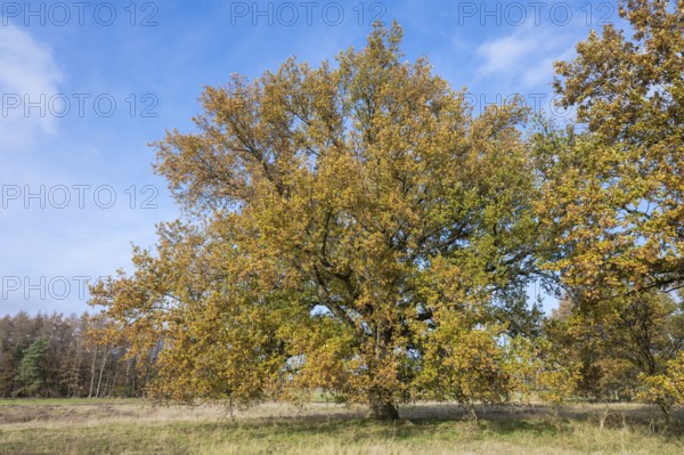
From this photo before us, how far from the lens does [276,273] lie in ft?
56.7

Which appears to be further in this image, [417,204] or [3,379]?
[3,379]

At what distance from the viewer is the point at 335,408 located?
33.0 meters

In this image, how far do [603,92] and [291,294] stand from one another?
1584 centimetres

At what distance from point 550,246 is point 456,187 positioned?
4.72 meters

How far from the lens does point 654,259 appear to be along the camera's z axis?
1141cm

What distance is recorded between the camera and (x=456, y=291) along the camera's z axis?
51.6 ft

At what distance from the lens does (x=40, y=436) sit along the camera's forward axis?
1753cm

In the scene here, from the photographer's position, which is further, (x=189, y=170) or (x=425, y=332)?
(x=189, y=170)

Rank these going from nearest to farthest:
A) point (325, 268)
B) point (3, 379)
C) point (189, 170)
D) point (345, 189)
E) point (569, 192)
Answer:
point (569, 192) → point (345, 189) → point (325, 268) → point (189, 170) → point (3, 379)

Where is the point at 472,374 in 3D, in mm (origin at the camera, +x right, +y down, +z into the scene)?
(4591, 5172, 13953)

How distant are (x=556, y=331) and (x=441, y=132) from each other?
997cm

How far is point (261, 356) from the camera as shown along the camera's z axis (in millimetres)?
17781

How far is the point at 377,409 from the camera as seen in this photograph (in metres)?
21.3

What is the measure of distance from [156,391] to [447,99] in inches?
809

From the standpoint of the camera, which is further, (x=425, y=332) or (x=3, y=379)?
(x=3, y=379)

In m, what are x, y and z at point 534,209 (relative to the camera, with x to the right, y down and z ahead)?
(7.97, -0.76, 16.47)

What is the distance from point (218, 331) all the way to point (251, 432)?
6354 mm

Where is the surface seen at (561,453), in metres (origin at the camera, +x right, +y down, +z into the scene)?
(7.04, 7.24, 12.73)

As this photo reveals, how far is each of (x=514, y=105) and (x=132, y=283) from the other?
21057mm

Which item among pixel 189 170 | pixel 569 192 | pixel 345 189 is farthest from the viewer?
pixel 189 170

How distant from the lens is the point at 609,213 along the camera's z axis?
12422 millimetres

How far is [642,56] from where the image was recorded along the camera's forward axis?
1398 cm
